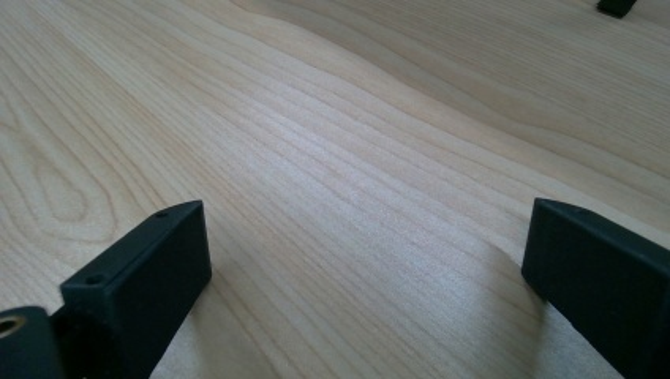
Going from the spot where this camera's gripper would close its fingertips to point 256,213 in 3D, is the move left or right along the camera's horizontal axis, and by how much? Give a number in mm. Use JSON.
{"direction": "left", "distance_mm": 36}

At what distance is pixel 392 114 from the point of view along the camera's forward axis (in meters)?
0.143

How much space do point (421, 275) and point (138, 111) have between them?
0.129 m

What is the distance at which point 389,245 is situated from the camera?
0.373ft

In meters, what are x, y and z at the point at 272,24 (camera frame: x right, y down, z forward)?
(-0.031, -0.083, 0.172)

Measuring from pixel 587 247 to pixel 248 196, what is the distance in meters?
0.098

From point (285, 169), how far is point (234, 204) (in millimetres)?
22

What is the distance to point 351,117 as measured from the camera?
0.463 ft

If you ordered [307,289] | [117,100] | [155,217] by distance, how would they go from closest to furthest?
[155,217]
[307,289]
[117,100]

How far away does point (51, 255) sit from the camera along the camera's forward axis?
4.35 inches

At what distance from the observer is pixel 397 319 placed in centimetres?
10.1

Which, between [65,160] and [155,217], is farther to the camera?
[65,160]

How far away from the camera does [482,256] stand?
0.367 feet

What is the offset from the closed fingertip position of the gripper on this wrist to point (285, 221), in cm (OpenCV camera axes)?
(-2.6, 0.5, 0.5)

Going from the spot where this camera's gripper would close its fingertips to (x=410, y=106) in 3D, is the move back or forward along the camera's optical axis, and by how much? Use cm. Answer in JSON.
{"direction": "forward", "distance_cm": 3.3}

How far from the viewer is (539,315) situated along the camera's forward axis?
4.04 inches

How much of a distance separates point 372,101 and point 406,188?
0.143 ft

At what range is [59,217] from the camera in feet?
0.385

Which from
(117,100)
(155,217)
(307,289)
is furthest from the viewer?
(117,100)

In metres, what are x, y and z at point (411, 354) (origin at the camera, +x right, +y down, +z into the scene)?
(0.022, 0.047, 0.097)

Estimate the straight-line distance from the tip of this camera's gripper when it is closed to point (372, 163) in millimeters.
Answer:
25

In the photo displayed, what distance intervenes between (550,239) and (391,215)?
1.97 inches

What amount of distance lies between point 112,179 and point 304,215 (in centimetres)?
7.2

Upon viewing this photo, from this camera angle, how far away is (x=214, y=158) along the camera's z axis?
131 mm

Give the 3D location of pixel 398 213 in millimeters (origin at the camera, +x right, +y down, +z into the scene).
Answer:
(22, 9, 120)
